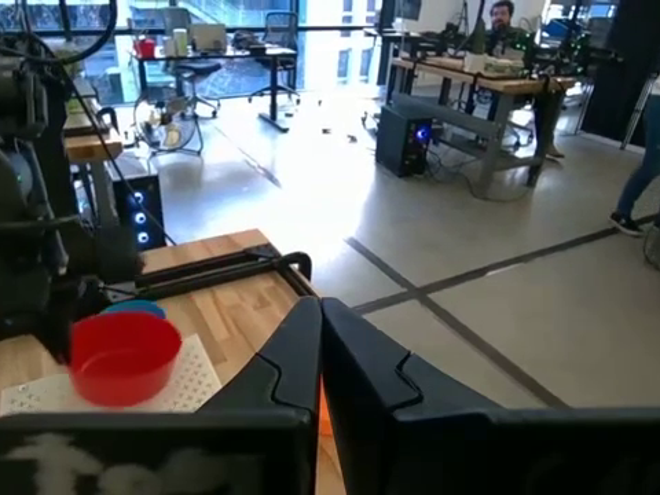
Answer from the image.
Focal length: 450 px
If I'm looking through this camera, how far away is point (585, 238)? ~120.1 in
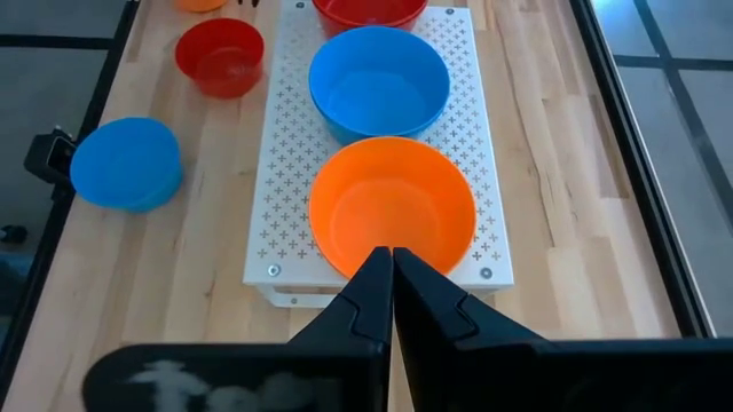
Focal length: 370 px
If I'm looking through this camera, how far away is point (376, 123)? ~13.4 in
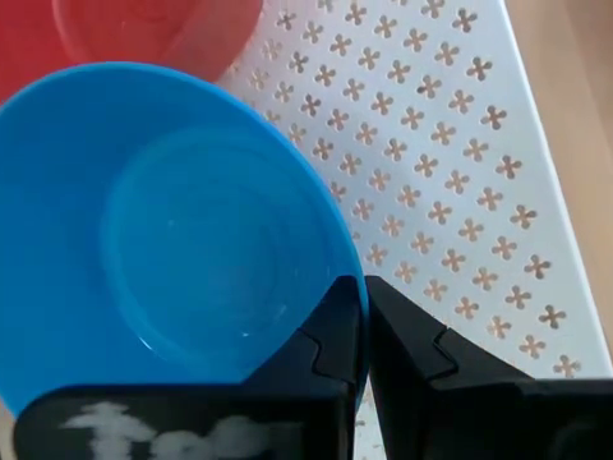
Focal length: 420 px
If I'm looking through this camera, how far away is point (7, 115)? ~4.2 in
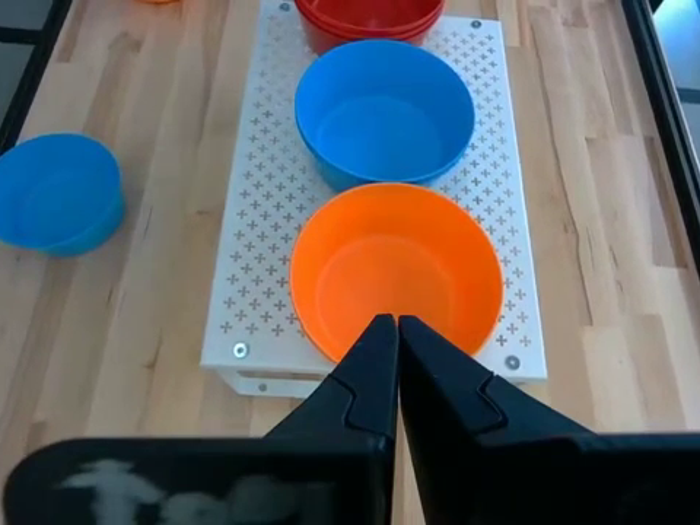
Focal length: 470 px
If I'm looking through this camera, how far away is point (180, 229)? ~18.5 in
